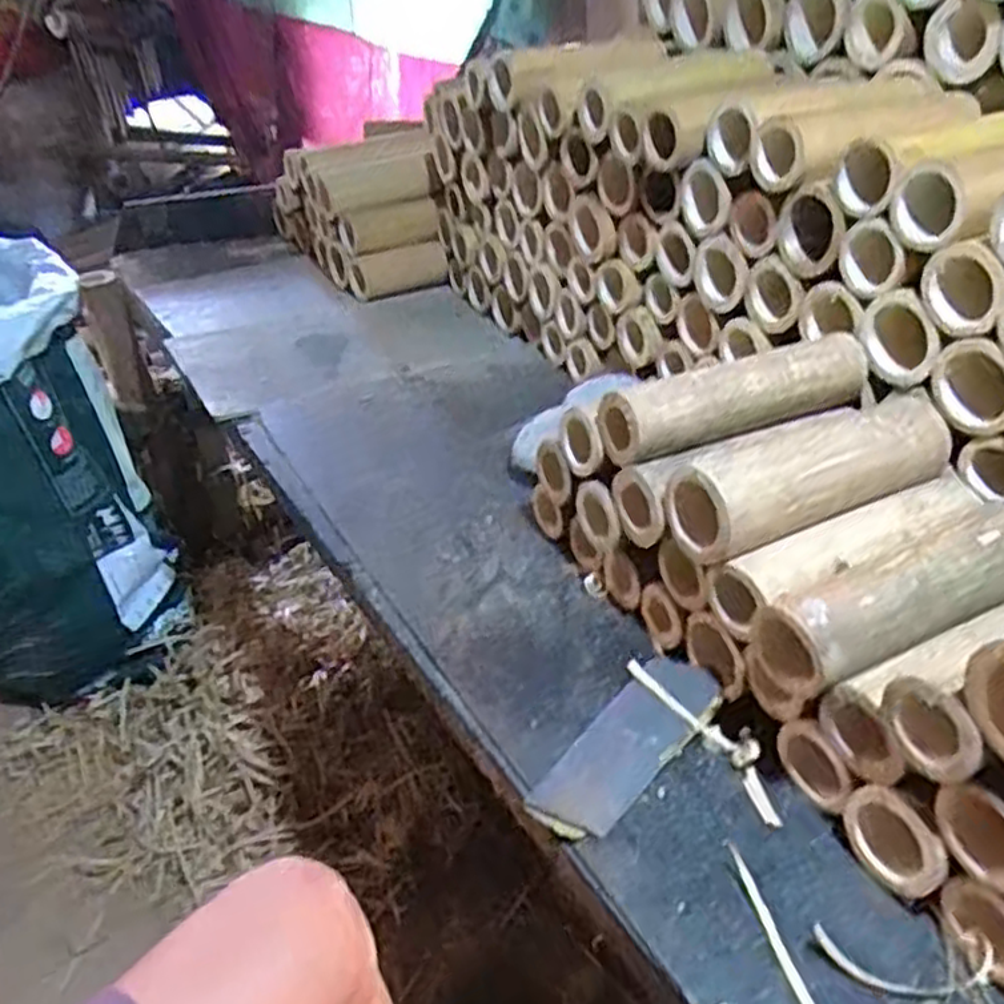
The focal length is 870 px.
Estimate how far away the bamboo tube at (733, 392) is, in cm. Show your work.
Edge pixels: (600, 433), (868, 363)
Physical span ≈ 17.8 cm
Span in pixels = √((868 - 600)² + (433 - 363)²) = 277 px
Depth = focal length · physical span / span in pixels = 870 · 17.8 / 277 = 55.9 cm
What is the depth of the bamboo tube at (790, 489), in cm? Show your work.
Edge pixels: (670, 529), (945, 422)
Physical span ≈ 17.6 cm
Span in pixels = √((945 - 670)² + (529 - 422)²) = 295 px
Depth = focal length · physical span / span in pixels = 870 · 17.6 / 295 = 51.9 cm
